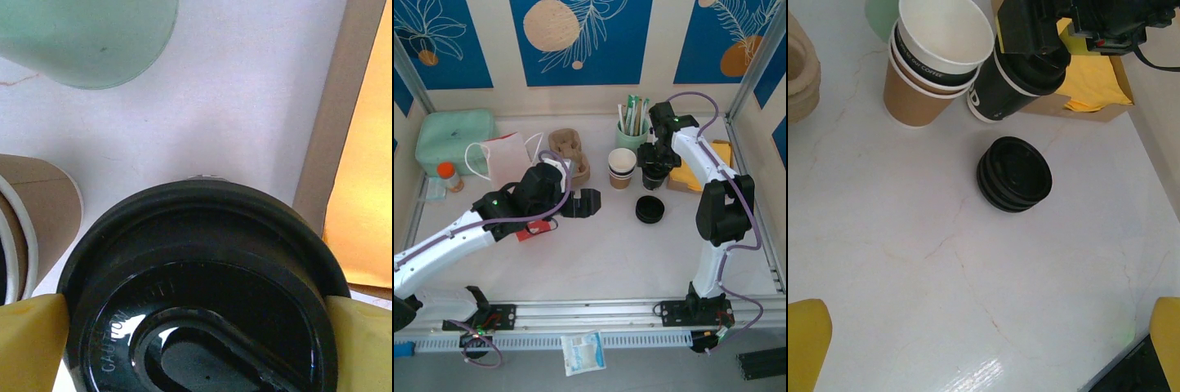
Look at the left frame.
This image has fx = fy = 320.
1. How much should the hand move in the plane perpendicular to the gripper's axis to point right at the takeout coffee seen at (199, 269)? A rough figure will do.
The planar move that aligns the end effector with the takeout coffee seen at (199, 269) is 1 millimeter right and 18 millimeters up.
